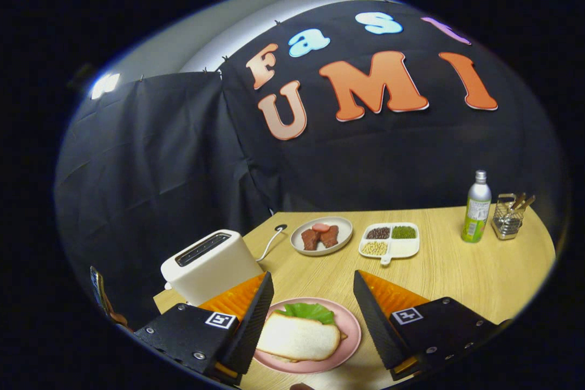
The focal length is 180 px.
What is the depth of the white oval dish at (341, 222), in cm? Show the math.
Actual size ≈ 20.8 cm
Edge pixels: (292, 246), (352, 226)
Size in the image = √((352 − 292)² + (246 − 226)²) = 63 px
Depth = focal length × actual size ÷ size in the image = 180 × 20.8 ÷ 63 = 59.4 cm
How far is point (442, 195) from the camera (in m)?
0.568
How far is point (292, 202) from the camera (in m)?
1.143
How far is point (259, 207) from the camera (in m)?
1.169
